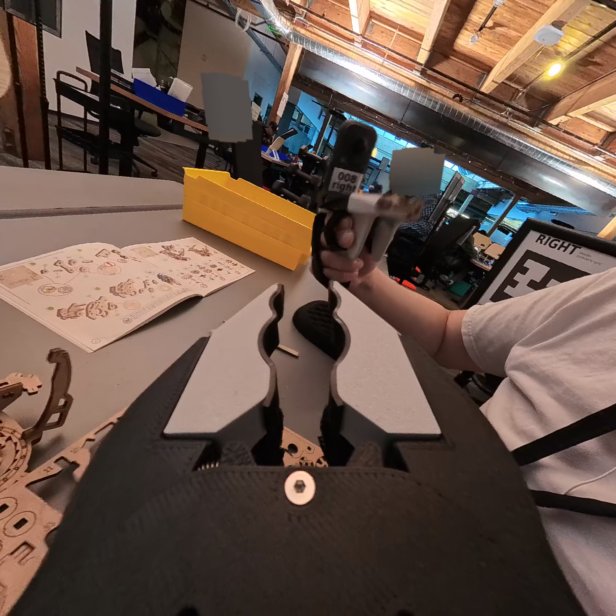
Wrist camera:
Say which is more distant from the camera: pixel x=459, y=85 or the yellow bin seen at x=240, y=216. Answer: Pixel x=459, y=85
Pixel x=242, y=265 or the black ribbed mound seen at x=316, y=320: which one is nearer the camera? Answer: The black ribbed mound seen at x=316, y=320
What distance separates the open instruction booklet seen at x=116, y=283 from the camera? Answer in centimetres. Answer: 28.9 cm
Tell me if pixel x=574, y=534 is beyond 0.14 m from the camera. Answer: Yes
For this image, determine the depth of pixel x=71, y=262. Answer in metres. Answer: 0.285 m
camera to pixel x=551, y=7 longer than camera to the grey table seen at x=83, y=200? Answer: Yes
